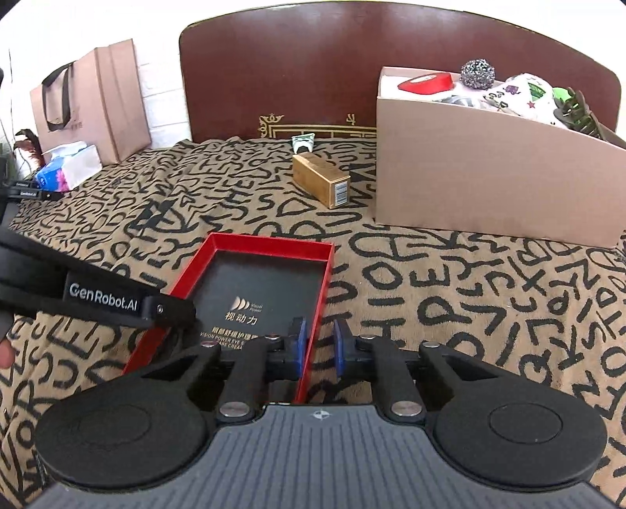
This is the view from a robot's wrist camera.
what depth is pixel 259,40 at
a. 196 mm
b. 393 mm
b
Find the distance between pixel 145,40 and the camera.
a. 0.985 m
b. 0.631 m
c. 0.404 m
c
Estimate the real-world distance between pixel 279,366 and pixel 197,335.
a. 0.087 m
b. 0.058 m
a
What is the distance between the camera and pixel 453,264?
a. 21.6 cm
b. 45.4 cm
a
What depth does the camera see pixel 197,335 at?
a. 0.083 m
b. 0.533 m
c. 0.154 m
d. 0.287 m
c
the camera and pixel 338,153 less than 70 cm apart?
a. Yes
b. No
a
